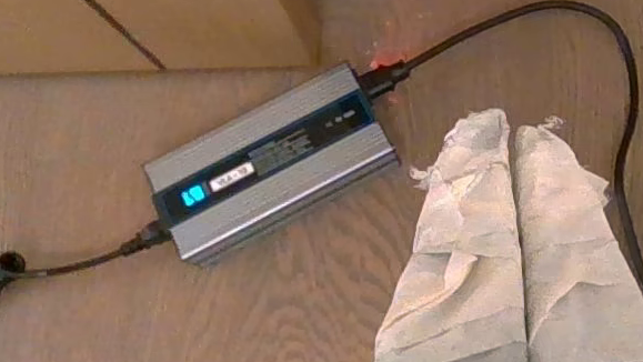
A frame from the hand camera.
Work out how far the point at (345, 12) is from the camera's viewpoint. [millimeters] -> That's 786mm.
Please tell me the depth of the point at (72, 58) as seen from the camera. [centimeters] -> Around 77.6cm.
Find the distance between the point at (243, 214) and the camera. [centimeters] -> About 69.6cm.
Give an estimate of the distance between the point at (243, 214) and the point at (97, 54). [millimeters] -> That's roughly 229mm.
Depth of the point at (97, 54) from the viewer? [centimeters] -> Its depth is about 76.6cm.
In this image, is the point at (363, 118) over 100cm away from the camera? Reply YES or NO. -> NO.
